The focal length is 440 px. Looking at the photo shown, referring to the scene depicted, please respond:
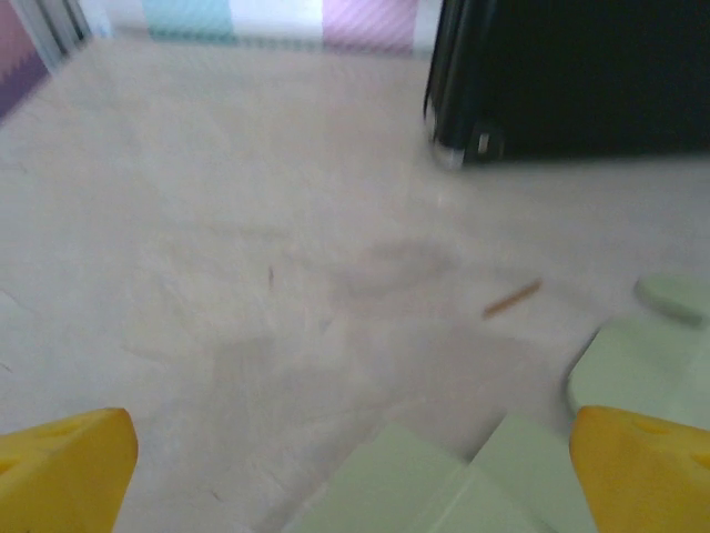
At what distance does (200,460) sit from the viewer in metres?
0.18

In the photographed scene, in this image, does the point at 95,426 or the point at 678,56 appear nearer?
the point at 95,426

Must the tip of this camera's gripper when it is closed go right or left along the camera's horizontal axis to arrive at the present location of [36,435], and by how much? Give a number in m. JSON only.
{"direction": "left", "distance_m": 0.057}

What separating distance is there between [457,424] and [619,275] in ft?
0.44

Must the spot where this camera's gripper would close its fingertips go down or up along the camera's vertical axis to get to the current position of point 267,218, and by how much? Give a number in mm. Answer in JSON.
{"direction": "up", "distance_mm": 65}

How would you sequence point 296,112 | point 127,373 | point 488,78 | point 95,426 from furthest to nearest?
1. point 296,112
2. point 488,78
3. point 127,373
4. point 95,426

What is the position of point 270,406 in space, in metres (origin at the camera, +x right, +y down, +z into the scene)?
(-0.034, 0.061, 0.191)

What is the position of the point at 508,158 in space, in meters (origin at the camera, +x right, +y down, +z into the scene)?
(0.103, -0.071, 0.281)

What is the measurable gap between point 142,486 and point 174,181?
18.2 cm

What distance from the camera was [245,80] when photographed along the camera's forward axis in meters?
0.36

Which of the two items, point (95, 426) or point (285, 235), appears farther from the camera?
point (285, 235)

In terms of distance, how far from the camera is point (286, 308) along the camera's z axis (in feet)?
0.73

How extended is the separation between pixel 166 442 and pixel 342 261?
122mm

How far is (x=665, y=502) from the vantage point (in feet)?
0.22

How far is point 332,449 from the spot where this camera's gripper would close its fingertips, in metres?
0.10

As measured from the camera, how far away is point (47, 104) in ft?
1.09

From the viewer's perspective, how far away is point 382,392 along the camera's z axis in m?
0.20

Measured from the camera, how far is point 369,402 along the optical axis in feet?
0.63

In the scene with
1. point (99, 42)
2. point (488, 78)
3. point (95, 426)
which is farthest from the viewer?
point (99, 42)

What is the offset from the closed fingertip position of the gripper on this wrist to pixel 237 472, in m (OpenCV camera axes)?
(-0.045, 0.047, 0.081)

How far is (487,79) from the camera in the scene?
23.2 cm

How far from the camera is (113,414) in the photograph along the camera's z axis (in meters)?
0.09

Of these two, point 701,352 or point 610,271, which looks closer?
point 701,352

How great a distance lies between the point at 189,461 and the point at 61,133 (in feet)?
0.86

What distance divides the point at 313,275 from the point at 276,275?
0.02 metres

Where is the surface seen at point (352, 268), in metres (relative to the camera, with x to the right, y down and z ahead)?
(0.002, 0.000, 0.240)
